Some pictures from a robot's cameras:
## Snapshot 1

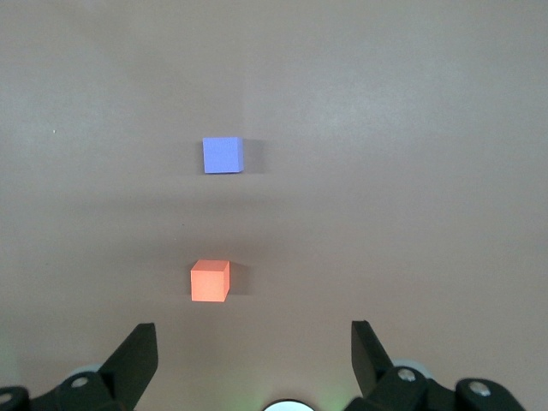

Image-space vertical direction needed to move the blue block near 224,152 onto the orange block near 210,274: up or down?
Down

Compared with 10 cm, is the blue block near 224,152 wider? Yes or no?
No

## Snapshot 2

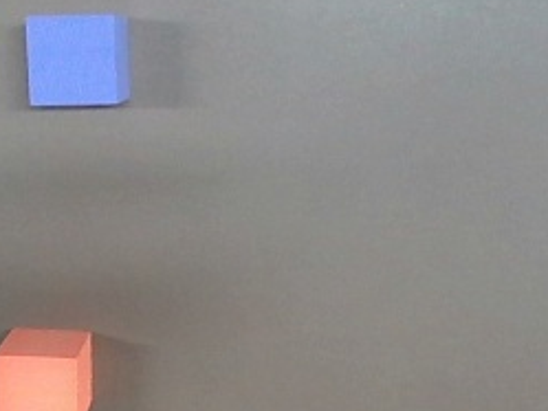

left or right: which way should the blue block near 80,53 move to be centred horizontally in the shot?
Right

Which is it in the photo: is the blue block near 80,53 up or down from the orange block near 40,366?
Up

